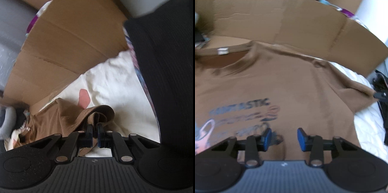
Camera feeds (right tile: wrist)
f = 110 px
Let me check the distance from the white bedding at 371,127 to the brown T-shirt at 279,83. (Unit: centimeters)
28.7 centimeters.
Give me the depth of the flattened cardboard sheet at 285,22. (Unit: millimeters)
316 millimeters.
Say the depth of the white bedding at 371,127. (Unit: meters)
0.253 meters.
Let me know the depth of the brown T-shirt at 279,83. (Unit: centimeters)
23.0 centimeters.
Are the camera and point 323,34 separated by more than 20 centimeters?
Yes.
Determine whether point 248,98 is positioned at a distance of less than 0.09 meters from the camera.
No.
